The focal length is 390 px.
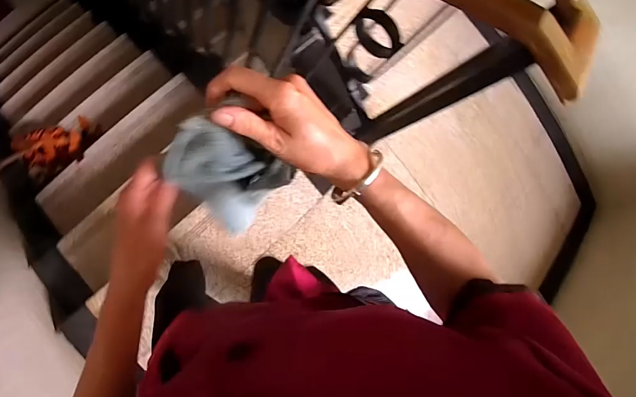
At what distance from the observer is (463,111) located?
160.6cm

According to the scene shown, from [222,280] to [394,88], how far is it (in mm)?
940

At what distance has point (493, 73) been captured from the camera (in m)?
0.54

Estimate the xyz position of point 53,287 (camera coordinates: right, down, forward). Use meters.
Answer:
(-0.965, 0.351, 1.178)

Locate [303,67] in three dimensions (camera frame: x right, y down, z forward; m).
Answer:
(-0.037, -0.449, 1.293)

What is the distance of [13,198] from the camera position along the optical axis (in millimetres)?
1323

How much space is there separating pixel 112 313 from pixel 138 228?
0.273 feet

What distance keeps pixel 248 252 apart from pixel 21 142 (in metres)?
1.15

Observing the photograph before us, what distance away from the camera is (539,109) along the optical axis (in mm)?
1800

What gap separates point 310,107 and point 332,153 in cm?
4.0

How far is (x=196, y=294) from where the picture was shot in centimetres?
83.9

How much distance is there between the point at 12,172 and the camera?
130.5 cm

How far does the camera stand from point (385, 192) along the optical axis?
32.4 centimetres

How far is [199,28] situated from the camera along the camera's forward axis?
1217 mm

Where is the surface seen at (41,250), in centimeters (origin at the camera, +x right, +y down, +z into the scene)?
(-121.9, 25.1, 140.5)

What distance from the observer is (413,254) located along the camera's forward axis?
352mm

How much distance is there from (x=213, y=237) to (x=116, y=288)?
3.055ft
